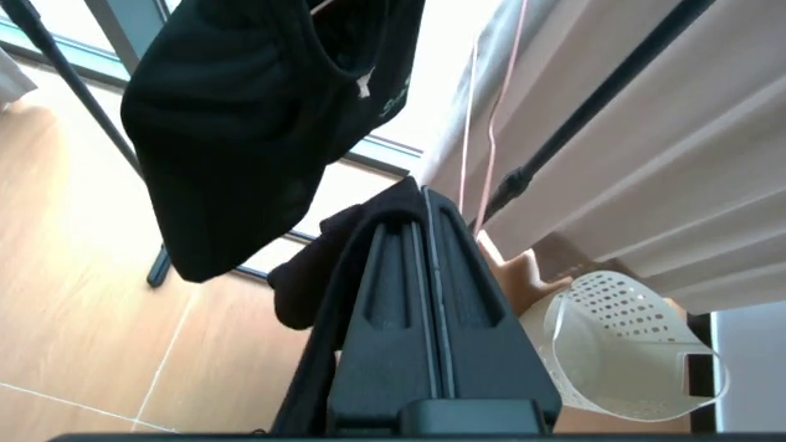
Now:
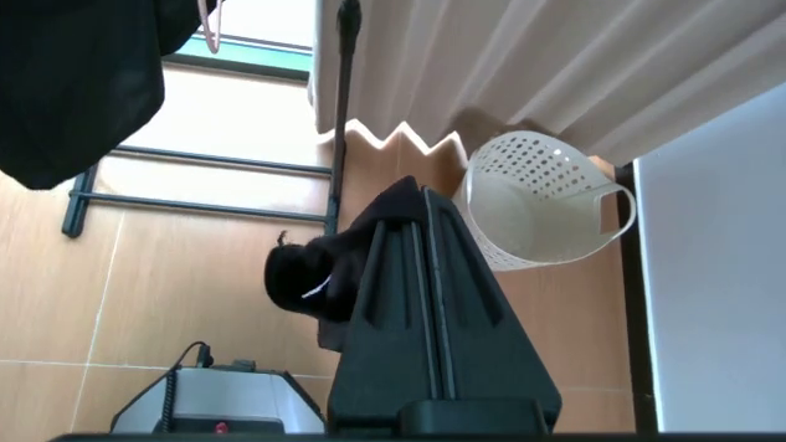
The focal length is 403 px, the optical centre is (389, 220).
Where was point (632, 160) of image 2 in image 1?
[710, 312]
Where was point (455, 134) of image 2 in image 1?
[530, 251]
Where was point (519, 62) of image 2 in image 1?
[622, 210]
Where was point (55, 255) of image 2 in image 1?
[134, 301]
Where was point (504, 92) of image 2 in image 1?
[598, 231]
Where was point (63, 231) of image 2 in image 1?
[148, 279]
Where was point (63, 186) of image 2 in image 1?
[158, 236]
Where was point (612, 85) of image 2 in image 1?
[717, 250]
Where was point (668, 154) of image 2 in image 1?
[756, 317]
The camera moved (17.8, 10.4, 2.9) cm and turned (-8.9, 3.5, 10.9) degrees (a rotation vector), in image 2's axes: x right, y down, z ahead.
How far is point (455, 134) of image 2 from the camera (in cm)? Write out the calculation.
Match in image 1: (530, 251)
Lens distortion: small
Without the rotation = (530, 251) rotated by (8.9, -3.5, -10.9) degrees = (501, 164)
Parallax in x = 501 - 455 = 46 px
Pixels from centre = 501 - 389 = 112 px
Depth = (focal length * move right - pixels from centre * move ahead) / parallax = (403 * 17.8 - 112 * 2.9) / 46 = (7173.4 - 324.8) / 46 = 6848.6 / 46 = 148.9 cm
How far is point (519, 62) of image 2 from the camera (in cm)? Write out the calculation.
Match in image 1: (622, 210)
Lens distortion: small
Without the rotation = (622, 210) rotated by (8.9, -3.5, -10.9) degrees = (584, 107)
Parallax in x = 584 - 519 = 65 px
Pixels from centre = 584 - 389 = 195 px
Depth = (focal length * move right - pixels from centre * move ahead) / parallax = (403 * 17.8 - 195 * 2.9) / 65 = (7173.4 - 565.5) / 65 = 6607.9 / 65 = 101.7 cm
